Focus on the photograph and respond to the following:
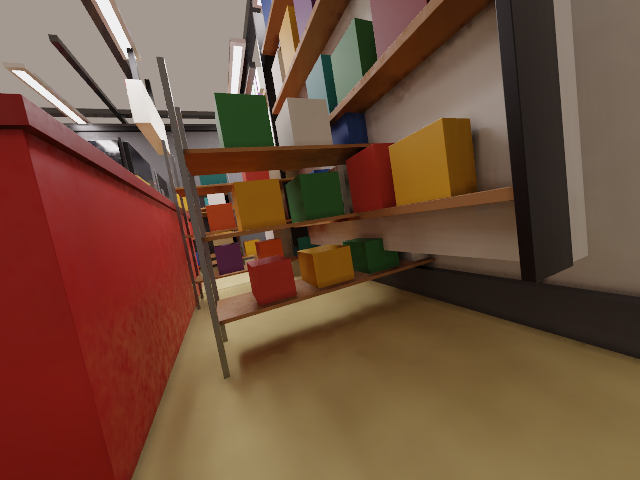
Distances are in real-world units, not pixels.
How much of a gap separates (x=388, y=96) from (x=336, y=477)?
1373 millimetres

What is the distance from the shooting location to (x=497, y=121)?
0.72m

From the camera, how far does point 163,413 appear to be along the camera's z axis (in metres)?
0.82

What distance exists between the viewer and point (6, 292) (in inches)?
18.41

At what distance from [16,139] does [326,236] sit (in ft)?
5.64

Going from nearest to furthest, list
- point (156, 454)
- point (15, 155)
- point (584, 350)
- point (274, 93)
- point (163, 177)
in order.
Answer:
point (15, 155) < point (156, 454) < point (584, 350) < point (274, 93) < point (163, 177)

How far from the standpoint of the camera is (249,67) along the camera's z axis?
3219mm

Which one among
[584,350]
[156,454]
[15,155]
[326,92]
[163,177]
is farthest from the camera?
[163,177]

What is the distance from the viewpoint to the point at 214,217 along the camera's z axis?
208.2 cm

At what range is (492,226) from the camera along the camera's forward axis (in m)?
0.79

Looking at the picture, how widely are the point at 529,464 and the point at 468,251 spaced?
591 mm

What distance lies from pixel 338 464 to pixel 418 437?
0.21m

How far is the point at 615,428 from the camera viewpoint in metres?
0.54

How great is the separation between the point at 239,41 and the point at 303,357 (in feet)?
11.68

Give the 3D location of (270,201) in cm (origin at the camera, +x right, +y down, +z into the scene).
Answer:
(-23.1, -17.9, 108.8)

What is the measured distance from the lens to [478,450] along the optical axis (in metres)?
0.54

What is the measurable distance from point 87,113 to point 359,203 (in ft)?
17.26

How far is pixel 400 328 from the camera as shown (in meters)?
1.13

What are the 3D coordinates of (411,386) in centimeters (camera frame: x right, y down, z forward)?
(29.8, 47.6, 75.9)

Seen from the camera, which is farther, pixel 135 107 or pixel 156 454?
pixel 135 107

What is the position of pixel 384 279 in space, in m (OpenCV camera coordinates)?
(0.504, 0.309, 1.825)

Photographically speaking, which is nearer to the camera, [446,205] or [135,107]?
[446,205]

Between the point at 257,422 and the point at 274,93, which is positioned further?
the point at 274,93
